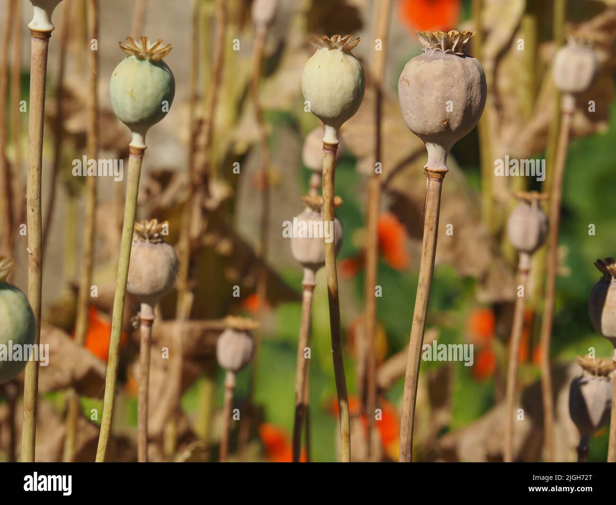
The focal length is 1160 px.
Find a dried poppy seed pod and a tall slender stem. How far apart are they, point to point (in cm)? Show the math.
Dried poppy seed pod: at (442, 93), depth ≈ 51.5 cm
Tall slender stem: at (34, 229), depth ≈ 52.9 cm
Difference across the image ≈ 19.4 cm
Depth difference = 52.9 − 51.5 = 1.4 cm
Distance = √(difference across the image² + depth difference²) = √(19.4² + 1.4²) = 19.5 cm
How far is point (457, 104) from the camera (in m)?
0.52
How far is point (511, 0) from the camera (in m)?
1.05
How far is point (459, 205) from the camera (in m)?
0.97
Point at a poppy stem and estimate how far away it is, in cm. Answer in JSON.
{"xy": [554, 272], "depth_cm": 80.3}
